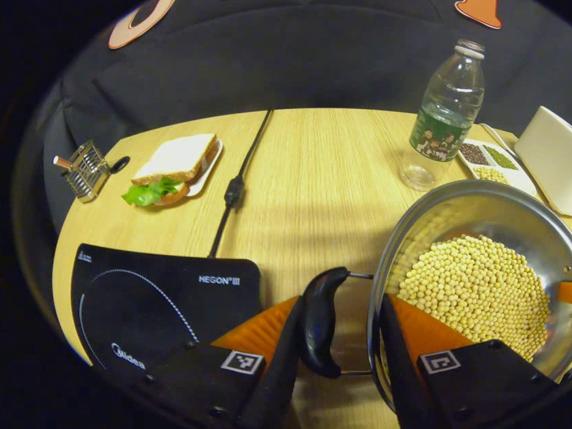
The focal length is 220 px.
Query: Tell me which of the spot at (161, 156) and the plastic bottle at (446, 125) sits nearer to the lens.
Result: plastic bottle at (446, 125)
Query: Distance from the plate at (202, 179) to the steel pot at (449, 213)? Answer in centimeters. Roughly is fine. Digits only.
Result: 30
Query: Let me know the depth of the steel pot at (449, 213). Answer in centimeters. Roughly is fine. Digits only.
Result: 16
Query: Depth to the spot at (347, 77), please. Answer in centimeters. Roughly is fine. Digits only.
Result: 36
